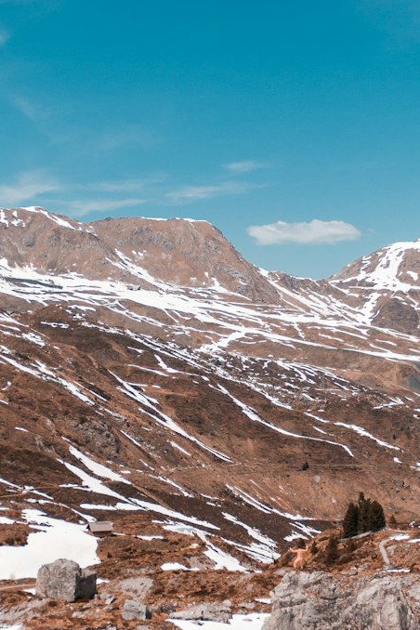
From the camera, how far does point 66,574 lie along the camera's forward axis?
5157 centimetres

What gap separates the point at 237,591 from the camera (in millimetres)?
56062

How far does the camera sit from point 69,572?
5157 centimetres

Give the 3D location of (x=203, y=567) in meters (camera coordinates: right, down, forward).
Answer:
(-0.67, 25.77, 73.39)

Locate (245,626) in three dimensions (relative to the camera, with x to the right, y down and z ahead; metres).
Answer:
(2.28, 19.74, 45.30)

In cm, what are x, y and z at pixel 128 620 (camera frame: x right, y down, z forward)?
(-492, 1878, 4369)

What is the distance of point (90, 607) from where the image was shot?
48.4 metres

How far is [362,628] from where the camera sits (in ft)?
115

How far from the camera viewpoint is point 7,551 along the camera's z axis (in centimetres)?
7360

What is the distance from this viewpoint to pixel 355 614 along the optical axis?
35624 mm

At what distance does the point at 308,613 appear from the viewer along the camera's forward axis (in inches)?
1390

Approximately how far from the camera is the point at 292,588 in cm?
3872
